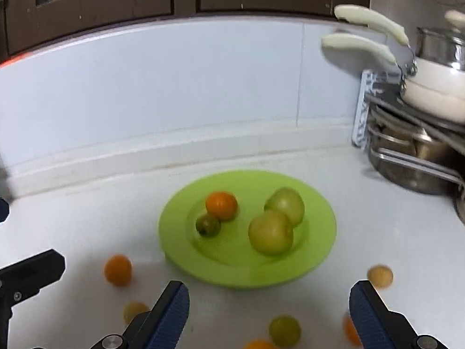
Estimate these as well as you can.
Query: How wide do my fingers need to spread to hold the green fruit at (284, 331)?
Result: About 0.028 metres.
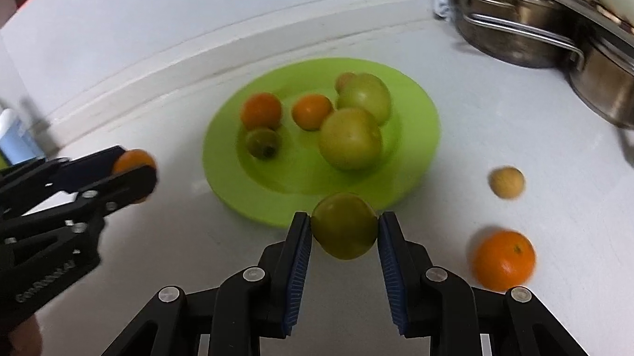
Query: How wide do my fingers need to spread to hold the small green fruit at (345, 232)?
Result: About 0.027 metres.
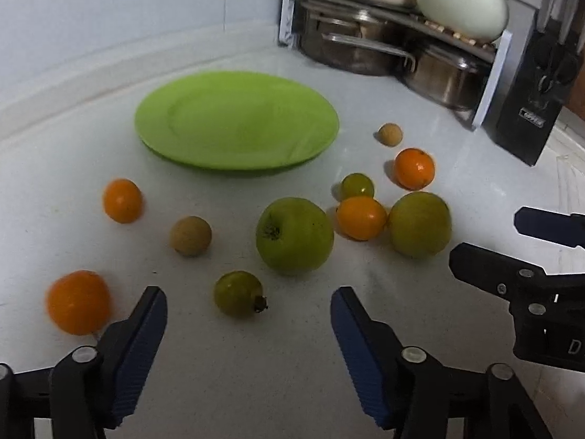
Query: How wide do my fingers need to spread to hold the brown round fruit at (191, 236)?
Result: About 0.028 metres.
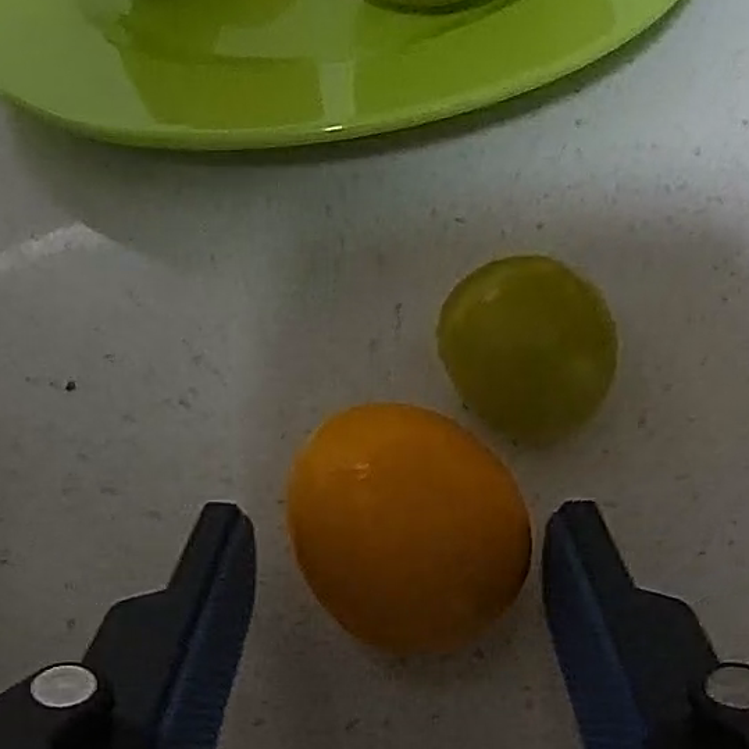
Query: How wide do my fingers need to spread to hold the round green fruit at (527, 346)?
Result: About 0.028 metres.
